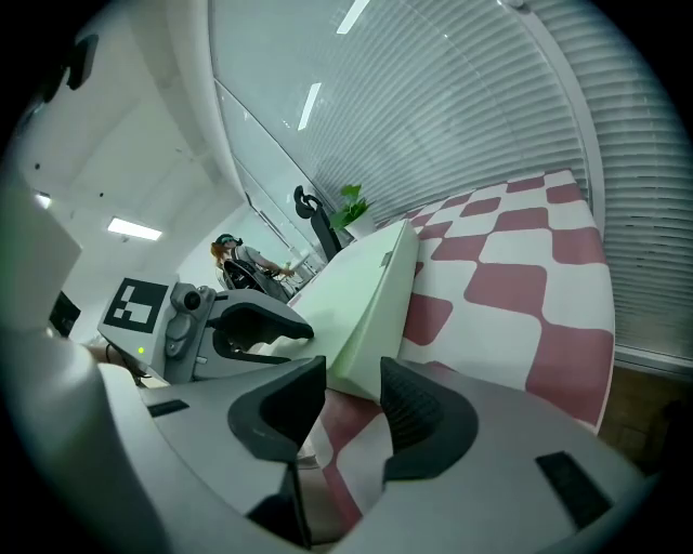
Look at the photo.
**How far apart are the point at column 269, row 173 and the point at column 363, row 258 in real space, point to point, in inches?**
Estimated: 60.1 in.

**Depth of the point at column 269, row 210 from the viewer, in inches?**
The camera is 88.8 in from the point at column 269, row 210.

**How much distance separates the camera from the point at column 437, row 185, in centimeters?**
Estimated at 44.5 cm.

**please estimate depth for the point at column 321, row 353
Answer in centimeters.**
Depth: 13.9 cm.

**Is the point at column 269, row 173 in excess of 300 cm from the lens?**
No.

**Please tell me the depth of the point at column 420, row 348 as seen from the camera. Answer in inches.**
It's about 6.1 in away.

